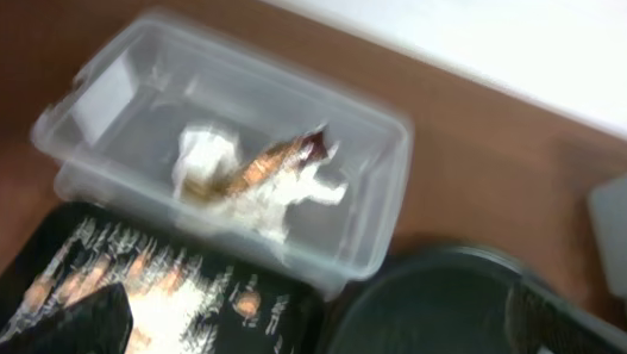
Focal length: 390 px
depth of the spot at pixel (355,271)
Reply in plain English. The camera is separated from the spot at pixel (355,271) by 32.6 cm.
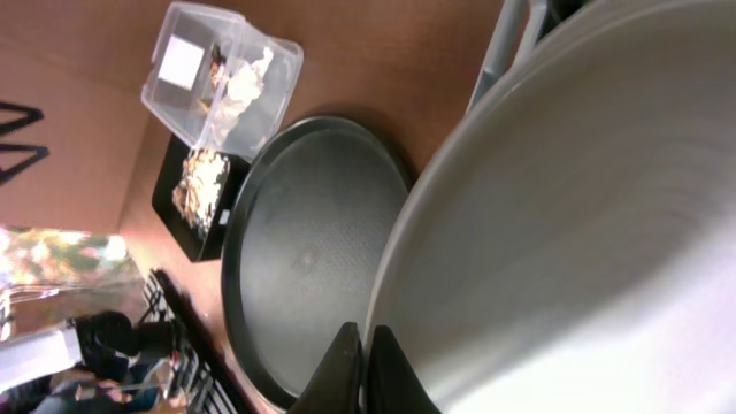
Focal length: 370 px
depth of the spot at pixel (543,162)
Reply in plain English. The camera is separated from the spot at pixel (543,162) by 11.5 cm.
